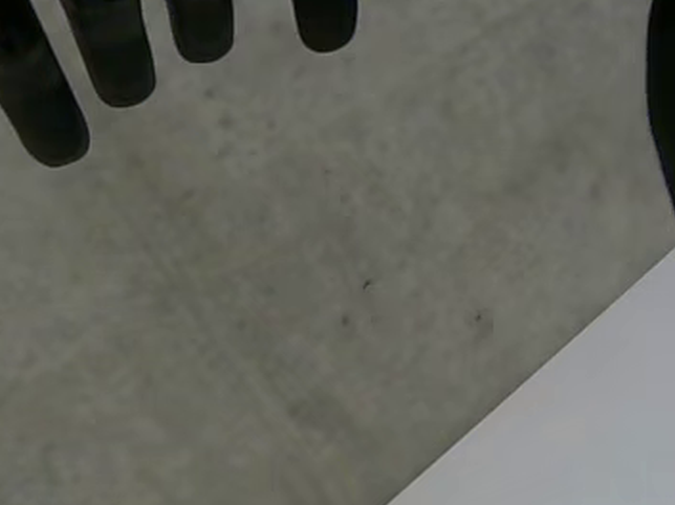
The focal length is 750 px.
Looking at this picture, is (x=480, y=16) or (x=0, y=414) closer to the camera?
(x=0, y=414)

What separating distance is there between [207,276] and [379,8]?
309 millimetres

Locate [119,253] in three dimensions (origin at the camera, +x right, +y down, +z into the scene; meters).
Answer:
(-0.176, 0.001, 0.608)

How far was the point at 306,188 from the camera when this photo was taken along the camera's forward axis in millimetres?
675

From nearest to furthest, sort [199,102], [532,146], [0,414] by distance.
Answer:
[0,414]
[199,102]
[532,146]

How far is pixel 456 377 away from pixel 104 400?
0.315 m

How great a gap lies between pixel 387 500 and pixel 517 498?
17.2 centimetres

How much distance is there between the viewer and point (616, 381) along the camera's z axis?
0.585 metres

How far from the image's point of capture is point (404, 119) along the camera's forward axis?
72.3cm

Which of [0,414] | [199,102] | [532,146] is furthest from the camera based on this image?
[532,146]

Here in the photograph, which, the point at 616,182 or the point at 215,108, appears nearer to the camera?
the point at 215,108

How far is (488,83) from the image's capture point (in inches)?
30.06

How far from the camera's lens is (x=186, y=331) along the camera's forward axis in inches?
24.22

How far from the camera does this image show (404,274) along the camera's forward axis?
27.37 inches

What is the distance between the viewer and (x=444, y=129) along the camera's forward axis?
2.416 ft

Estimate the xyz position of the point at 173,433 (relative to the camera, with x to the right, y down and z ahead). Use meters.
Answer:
(-0.133, 0.146, 0.597)

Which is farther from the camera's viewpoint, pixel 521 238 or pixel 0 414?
pixel 521 238

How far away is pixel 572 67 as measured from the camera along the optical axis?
0.805m

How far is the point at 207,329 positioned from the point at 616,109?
0.502 meters

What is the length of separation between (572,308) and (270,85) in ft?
1.209

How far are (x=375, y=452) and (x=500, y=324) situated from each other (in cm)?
17.7

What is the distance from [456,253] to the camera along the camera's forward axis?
71.8cm

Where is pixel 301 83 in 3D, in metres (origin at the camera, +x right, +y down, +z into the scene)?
(-0.033, -0.151, 0.691)
